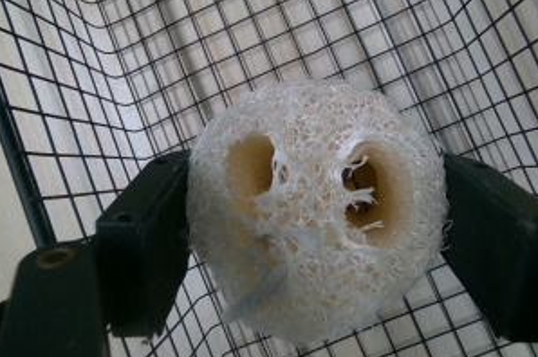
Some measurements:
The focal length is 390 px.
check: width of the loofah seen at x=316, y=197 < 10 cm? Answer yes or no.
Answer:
Yes.
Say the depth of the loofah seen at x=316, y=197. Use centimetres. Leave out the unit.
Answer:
8.0
